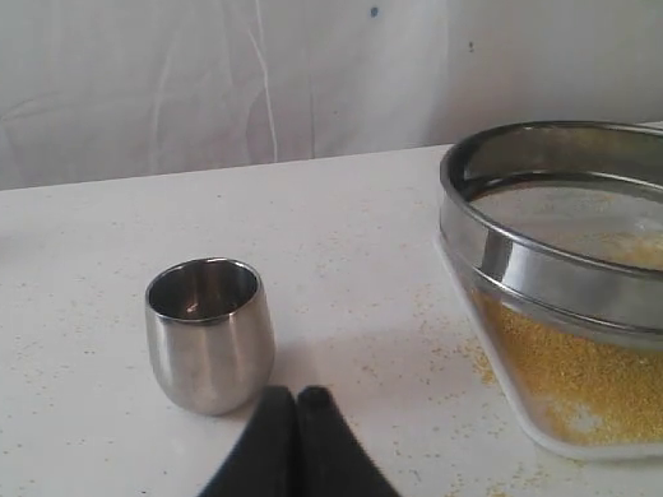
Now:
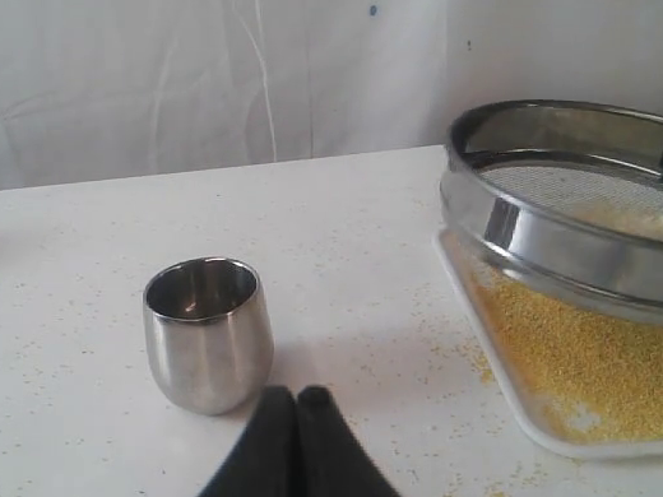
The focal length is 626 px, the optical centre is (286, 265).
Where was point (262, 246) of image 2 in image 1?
[263, 247]
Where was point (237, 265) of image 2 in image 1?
[239, 266]
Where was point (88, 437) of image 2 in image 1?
[90, 437]
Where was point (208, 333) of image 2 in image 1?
[209, 333]
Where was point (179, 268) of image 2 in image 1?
[180, 268]
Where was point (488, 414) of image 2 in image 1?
[490, 415]
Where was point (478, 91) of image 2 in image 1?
[479, 92]
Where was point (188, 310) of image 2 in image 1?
[189, 310]
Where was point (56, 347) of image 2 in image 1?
[58, 347]
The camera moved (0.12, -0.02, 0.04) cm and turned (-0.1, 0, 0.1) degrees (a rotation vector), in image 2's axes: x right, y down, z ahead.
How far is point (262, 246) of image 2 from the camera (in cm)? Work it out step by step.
Match in image 1: (263, 247)
Lens distortion: small
With the camera's turn undone = (263, 247) rotated by (0.1, 0, -0.1) degrees = (263, 246)
Parallax in x = 263 - 262 = 1 px, too small to triangulate
Estimated depth ~ 55.6 cm
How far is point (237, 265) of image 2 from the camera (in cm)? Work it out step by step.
Match in image 1: (239, 266)
Lens distortion: small
With the camera's turn undone = (239, 266) rotated by (0.1, 0, -0.1) degrees = (239, 265)
Parallax in x = 239 - 237 = 2 px, too small to triangulate
Estimated depth ~ 37.7 cm
